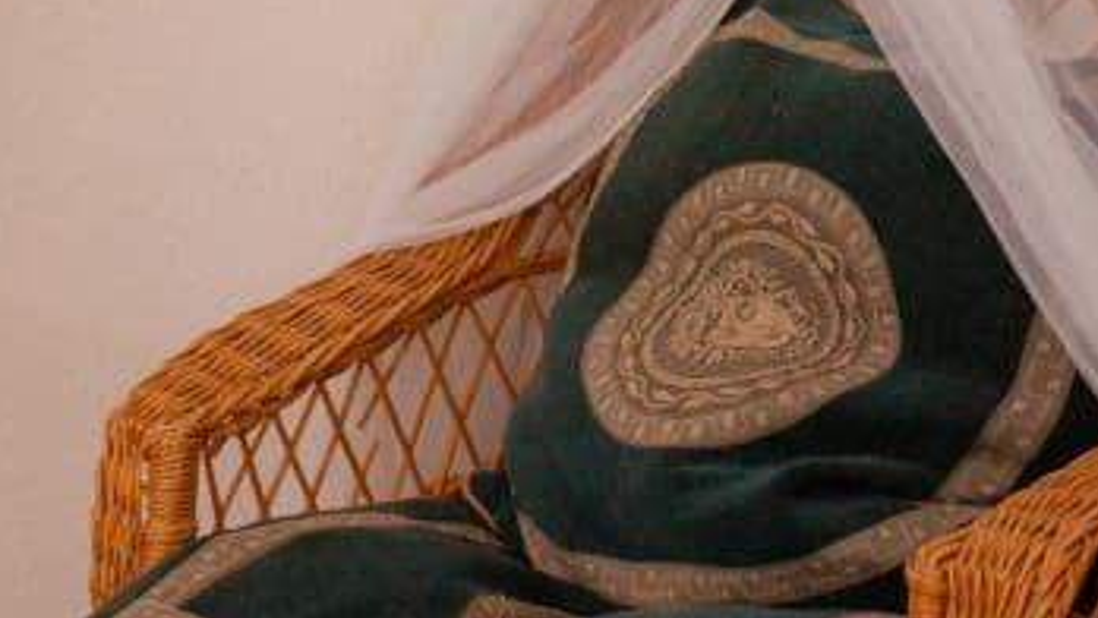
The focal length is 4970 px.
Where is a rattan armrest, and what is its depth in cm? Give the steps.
Location: (332, 389)
Edges: (89, 531), (569, 256)
Size in the image = √((569 - 89)² + (531 - 256)²) = 553 px
Actual size ≈ 30.7 cm
Distance from the camera = focal length · actual size / size in the image = 4970 · 30.7 / 553 = 275.9 cm
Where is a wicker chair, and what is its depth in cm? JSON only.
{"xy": [1014, 565], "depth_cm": 220.4}
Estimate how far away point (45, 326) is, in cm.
292.3
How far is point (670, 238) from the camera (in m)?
2.682
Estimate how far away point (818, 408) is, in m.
2.568
